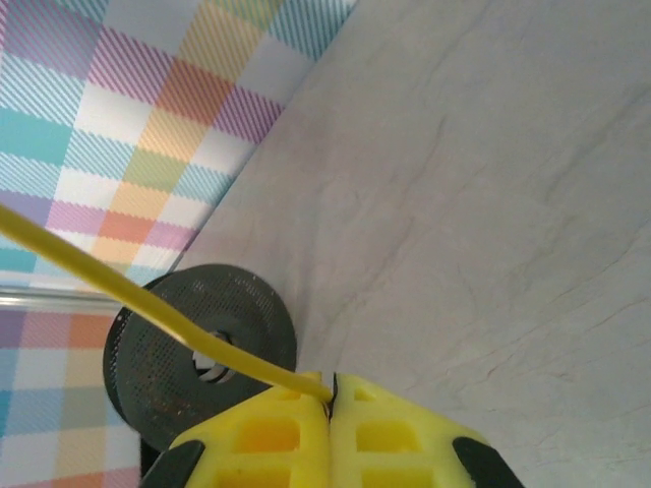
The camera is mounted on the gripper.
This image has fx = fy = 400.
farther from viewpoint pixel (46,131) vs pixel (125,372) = pixel (46,131)
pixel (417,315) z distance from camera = 14 in
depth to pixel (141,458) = 25 in
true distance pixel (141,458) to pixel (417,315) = 21 in
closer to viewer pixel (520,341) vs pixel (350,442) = pixel (350,442)
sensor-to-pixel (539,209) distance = 11 in
